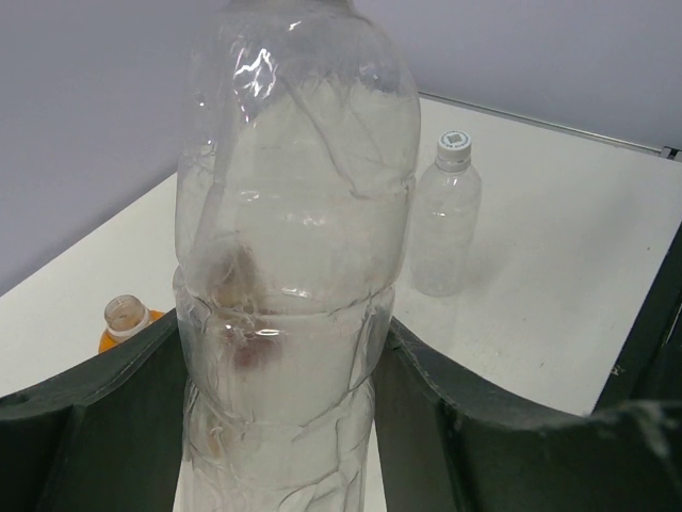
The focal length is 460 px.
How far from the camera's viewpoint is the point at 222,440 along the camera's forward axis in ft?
0.321

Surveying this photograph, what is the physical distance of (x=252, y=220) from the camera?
83mm

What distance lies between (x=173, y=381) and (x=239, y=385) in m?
0.030

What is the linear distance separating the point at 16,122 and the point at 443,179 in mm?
543

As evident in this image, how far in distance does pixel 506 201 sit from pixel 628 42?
0.298 m

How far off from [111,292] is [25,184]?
0.194m

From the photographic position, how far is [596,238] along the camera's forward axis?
0.615 m

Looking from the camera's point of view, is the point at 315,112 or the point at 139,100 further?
the point at 139,100

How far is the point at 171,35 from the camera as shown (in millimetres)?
696

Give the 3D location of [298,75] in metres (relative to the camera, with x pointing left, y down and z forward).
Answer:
(0.008, -0.033, 0.085)

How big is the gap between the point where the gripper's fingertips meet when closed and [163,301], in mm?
502

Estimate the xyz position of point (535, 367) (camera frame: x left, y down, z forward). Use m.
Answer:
(-0.202, 0.117, 0.498)

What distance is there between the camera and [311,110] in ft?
0.278

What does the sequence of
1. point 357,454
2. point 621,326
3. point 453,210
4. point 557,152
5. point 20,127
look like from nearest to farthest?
point 357,454 < point 453,210 < point 621,326 < point 20,127 < point 557,152

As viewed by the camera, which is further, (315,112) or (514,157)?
(514,157)

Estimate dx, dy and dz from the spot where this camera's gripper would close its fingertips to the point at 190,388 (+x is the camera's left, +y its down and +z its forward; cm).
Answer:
(2.2, 1.7, -2.6)

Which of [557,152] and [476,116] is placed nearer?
[557,152]

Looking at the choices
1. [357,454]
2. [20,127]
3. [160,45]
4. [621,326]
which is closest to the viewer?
[357,454]

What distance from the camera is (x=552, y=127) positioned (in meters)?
0.802

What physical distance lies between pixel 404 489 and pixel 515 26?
0.853 m

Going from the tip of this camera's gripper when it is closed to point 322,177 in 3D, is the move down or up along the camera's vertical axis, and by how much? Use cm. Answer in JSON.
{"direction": "up", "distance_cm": 3.3}

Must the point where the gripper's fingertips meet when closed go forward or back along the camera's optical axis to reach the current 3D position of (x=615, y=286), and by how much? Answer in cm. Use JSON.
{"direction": "forward", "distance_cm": 41.3}

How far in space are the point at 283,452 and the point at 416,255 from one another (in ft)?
1.496

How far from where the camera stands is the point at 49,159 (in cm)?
61.7

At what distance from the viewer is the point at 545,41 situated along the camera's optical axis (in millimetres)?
774

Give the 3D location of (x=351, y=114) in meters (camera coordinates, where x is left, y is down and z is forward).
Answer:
(-0.002, -0.027, 0.088)

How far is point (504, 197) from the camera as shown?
680 mm
